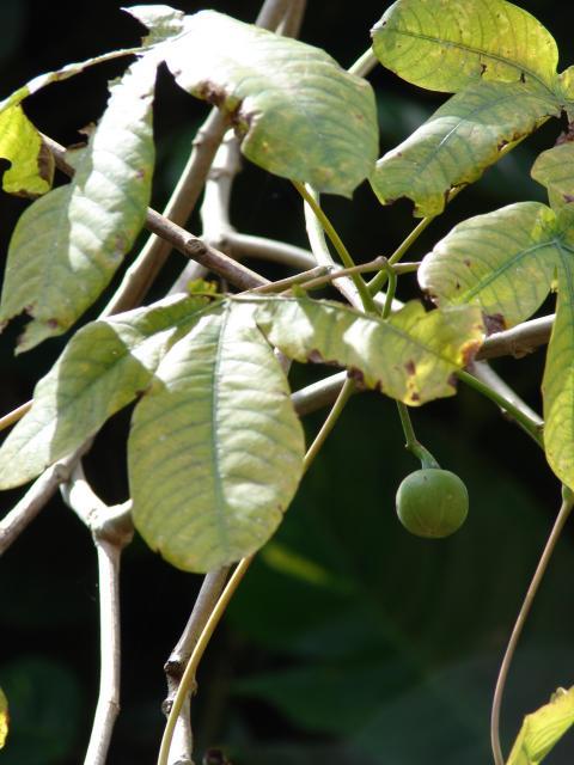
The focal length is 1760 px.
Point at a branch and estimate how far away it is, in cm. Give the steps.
Location: (175, 242)
Opposite edges: (43, 139), (249, 287)
Apparent span = sqrt((249 - 43)^2 + (287 - 139)^2) = 254 px
Actual span ≈ 9.8 cm
Distance from the camera = focal length * actual span / apparent span = 1760 * 9.8 / 254 = 67.9 cm
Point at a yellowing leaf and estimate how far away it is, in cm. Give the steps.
Location: (377, 343)
Opposite edges: (257, 322), (470, 357)
Apparent span = sqrt((470 - 257)^2 + (357 - 322)^2) = 216 px
Actual span ≈ 6.9 cm
Distance from the camera = focal length * actual span / apparent span = 1760 * 6.9 / 216 = 56.2 cm
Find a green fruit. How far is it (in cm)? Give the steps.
Location: (432, 502)
Opposite edges: (397, 500), (468, 505)
Apparent span = sqrt((468 - 397)^2 + (505 - 500)^2) = 71 px
Actual span ≈ 2.8 cm
Distance from the camera = focal length * actual span / apparent span = 1760 * 2.8 / 71 = 69.4 cm
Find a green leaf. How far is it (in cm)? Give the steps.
Location: (214, 446)
Opposite edges: (197, 570), (233, 303)
Apparent span = sqrt((233 - 197)^2 + (570 - 303)^2) = 269 px
Actual span ≈ 8.5 cm
Distance from the camera = focal length * actual span / apparent span = 1760 * 8.5 / 269 = 55.6 cm
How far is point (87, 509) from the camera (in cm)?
78.8
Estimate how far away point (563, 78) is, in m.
0.69
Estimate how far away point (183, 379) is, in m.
0.57
